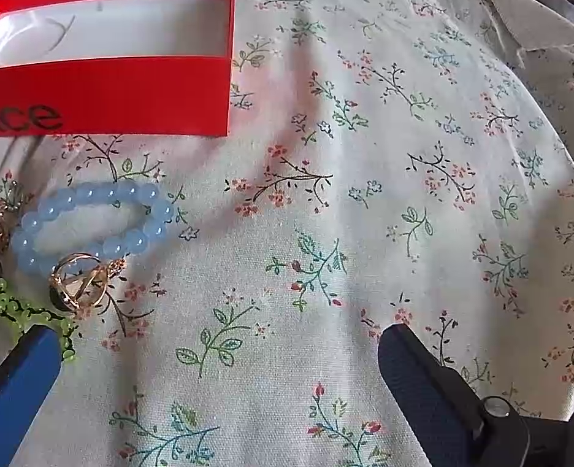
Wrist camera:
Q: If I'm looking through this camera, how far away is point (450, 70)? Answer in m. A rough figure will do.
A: I'd estimate 0.29 metres.
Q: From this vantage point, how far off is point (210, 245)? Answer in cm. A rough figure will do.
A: 18 centimetres.
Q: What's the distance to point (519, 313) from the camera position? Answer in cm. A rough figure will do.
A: Roughly 20 centimetres from the viewpoint.
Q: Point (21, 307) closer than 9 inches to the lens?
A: Yep
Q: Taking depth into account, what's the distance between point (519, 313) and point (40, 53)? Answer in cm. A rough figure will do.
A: Close to 34 centimetres.
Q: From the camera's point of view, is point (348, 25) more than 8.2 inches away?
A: Yep
